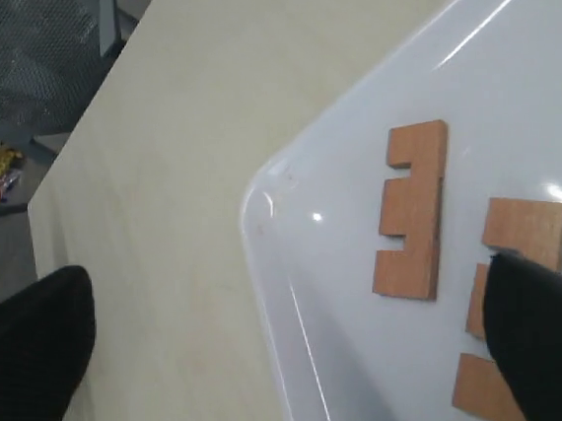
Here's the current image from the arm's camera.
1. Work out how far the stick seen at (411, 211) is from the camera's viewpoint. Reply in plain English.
Depth: 0.204 m.
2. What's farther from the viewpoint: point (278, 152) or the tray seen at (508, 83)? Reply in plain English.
That's point (278, 152).
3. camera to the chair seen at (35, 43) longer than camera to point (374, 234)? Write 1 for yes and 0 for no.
1
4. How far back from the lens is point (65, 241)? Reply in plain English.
0.430 m or so.
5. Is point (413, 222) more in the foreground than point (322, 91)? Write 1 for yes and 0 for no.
1
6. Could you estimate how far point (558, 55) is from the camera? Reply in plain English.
Its depth is about 0.186 m.
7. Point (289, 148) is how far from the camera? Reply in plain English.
Somewhere near 0.266 m.
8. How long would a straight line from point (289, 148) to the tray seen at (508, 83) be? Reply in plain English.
It comes to 0.112 m.
